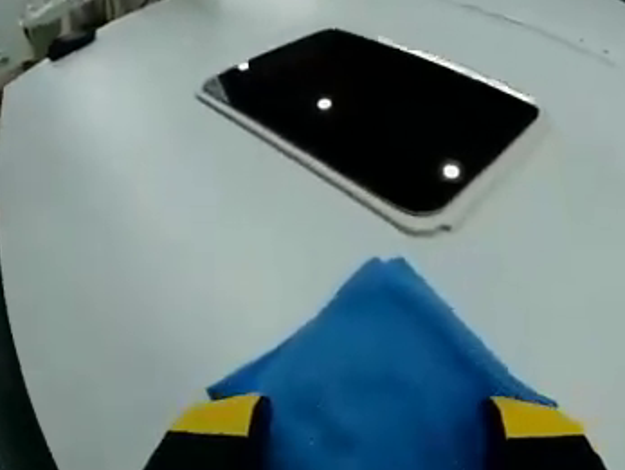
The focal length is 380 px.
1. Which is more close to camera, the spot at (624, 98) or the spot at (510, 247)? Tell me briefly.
The nearer one is the spot at (510, 247).
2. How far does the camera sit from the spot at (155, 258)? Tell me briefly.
Somewhere near 0.186 m.
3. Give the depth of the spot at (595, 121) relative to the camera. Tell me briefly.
Roughly 0.227 m.
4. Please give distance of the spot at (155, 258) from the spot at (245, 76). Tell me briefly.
They're about 0.180 m apart.
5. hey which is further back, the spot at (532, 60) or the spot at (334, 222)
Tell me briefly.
I'd go with the spot at (532, 60).
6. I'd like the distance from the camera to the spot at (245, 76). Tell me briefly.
Roughly 0.293 m from the viewpoint.
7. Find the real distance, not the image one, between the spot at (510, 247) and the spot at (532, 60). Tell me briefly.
roughly 0.248 m
